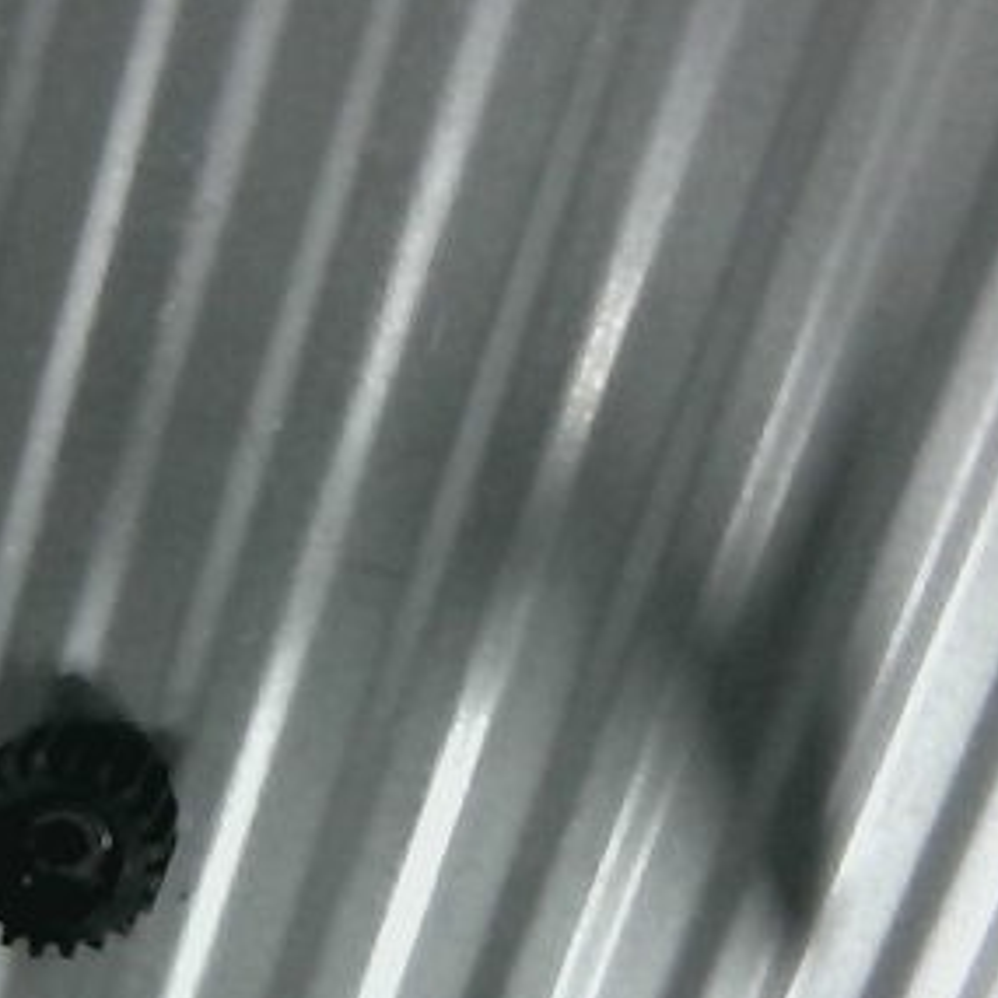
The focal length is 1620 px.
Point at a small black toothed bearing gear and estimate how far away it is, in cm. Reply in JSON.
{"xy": [64, 828], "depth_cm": 15.9}
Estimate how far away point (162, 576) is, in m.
0.163
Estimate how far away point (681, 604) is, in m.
0.164
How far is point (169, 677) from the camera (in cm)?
16.5
